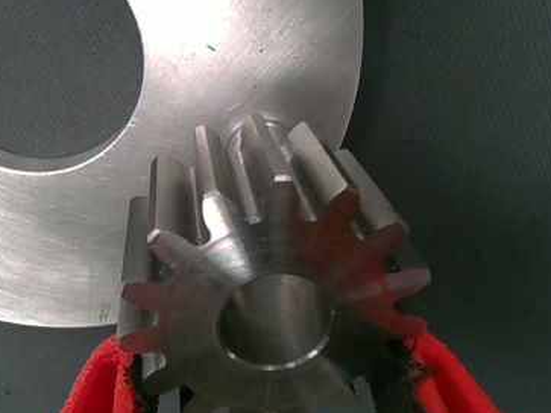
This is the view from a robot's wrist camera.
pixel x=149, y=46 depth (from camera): 11.2 centimeters
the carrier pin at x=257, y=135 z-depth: 8.4 centimeters
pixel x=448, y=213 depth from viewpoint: 14.4 centimeters
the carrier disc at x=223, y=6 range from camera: 10.9 centimeters
